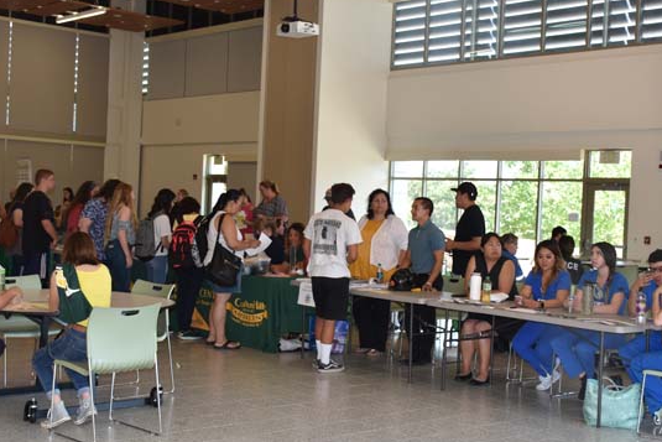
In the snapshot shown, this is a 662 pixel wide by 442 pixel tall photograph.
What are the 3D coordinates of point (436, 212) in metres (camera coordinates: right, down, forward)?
(1.56, -0.13, 14.74)

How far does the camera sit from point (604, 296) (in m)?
7.07

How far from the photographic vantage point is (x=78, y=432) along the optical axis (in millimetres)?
5671

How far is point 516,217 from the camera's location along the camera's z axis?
1365 centimetres

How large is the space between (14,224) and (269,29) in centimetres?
552

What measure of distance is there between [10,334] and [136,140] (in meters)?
13.6

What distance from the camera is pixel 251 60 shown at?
686 inches

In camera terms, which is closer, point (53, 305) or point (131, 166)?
point (53, 305)

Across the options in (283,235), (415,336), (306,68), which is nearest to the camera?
(415,336)

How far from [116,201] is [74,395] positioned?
2582 mm

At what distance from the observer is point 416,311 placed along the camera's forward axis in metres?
8.49

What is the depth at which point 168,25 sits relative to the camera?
16910mm

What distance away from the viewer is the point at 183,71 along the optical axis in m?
18.9

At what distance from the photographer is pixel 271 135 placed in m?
14.8

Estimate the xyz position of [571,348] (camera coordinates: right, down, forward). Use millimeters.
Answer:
(1702, 904, 7087)

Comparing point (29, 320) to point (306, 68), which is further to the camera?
point (306, 68)

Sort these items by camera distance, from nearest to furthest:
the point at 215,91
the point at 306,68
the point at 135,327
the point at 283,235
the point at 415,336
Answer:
the point at 135,327 → the point at 415,336 → the point at 283,235 → the point at 306,68 → the point at 215,91

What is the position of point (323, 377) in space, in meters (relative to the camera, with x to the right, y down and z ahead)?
(-0.06, 1.23, 7.83)

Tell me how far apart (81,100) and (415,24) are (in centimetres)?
832

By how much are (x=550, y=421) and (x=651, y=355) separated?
0.79m

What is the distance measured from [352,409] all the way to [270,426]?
0.81 m

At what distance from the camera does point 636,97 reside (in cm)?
1200

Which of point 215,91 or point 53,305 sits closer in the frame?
point 53,305
